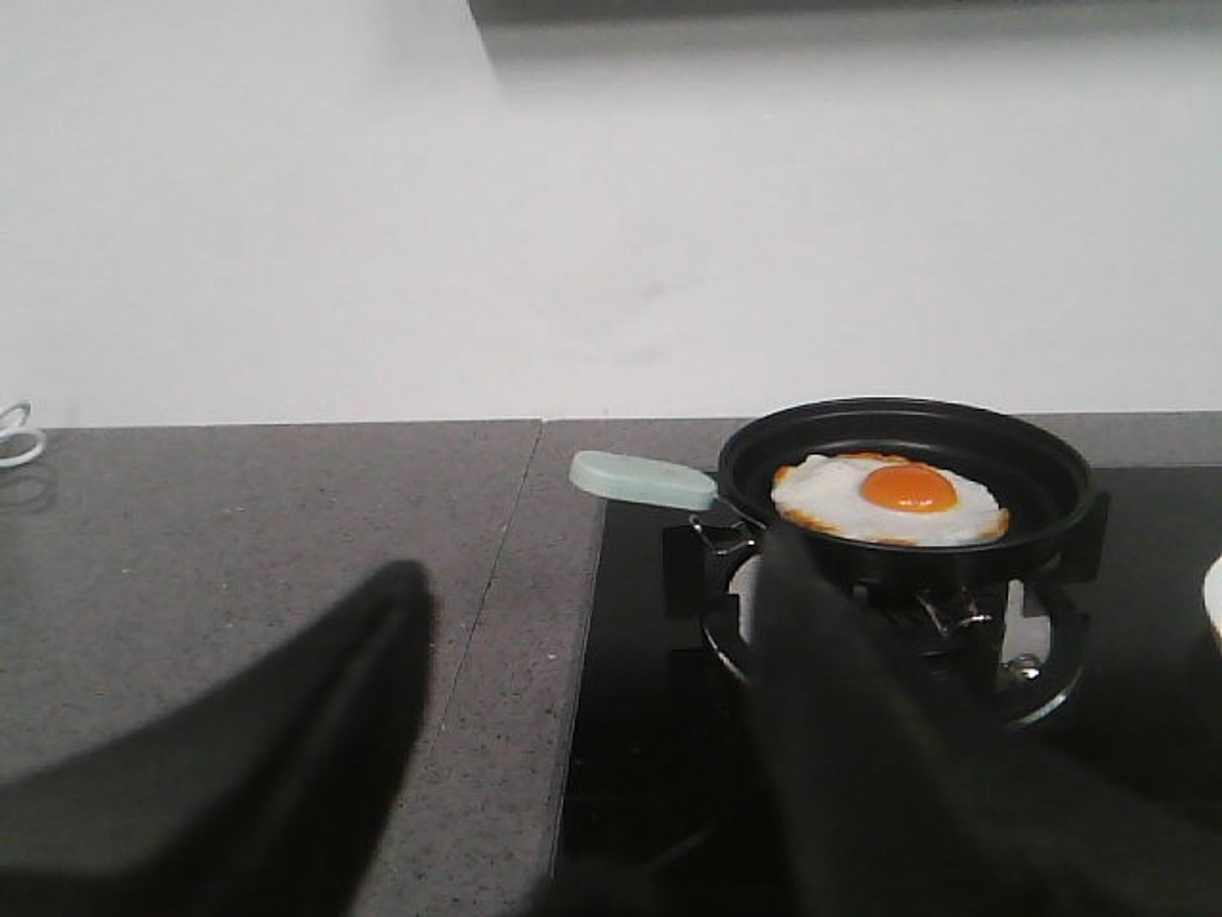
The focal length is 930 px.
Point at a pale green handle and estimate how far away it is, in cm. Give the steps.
Location: (644, 480)
Edge pixels: (569, 470), (717, 490)
Apparent size = √((717 - 569)² + (490 - 470)²) = 149 px
Real size ≈ 6.5 cm
Depth = focal length × real size / apparent size = 930 × 6.5 / 149 = 40.6 cm
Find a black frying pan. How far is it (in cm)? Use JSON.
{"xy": [1047, 472], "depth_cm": 45.7}
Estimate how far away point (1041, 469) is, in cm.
46.1
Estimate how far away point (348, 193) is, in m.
0.68
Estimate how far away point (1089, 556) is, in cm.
47.5
